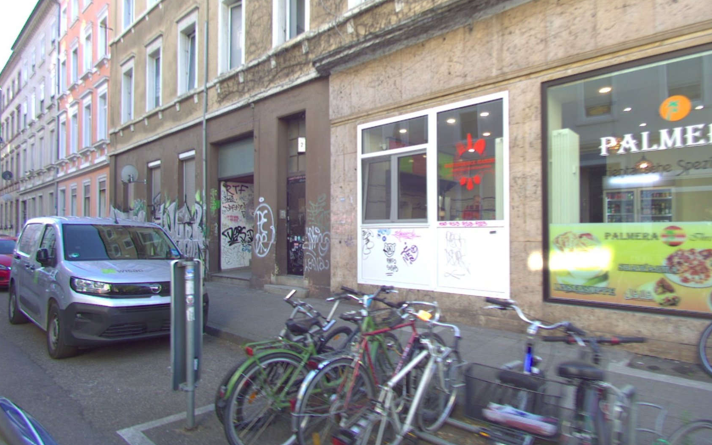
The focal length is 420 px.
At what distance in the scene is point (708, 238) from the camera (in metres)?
4.25

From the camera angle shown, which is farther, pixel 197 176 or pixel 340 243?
pixel 197 176

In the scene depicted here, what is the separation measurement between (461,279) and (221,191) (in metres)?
7.94

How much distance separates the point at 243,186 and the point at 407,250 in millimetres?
7067

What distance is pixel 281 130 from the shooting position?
9.65 metres

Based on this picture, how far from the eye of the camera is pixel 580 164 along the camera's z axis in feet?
17.8

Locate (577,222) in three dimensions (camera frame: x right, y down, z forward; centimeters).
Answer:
(271, 0, 509)

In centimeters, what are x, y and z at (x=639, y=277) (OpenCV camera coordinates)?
(318, 59, 465)

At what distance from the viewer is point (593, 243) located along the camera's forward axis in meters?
4.98

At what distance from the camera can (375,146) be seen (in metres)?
7.95

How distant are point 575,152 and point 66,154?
2480 cm

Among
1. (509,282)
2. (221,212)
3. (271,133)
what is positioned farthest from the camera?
(221,212)

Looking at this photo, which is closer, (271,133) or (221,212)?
(271,133)

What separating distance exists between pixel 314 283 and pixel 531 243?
450cm

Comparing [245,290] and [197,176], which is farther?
[197,176]

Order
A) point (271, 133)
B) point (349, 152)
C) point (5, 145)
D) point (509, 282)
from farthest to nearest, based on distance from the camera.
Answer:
point (5, 145), point (271, 133), point (349, 152), point (509, 282)

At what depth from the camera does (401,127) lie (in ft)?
24.5

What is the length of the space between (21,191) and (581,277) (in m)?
36.6

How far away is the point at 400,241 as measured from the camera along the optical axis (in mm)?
6959

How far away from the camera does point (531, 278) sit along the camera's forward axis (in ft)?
17.7

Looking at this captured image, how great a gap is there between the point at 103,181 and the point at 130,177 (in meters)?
4.61

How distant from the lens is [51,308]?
558 cm

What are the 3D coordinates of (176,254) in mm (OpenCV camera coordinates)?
(-2778, 477, 6655)
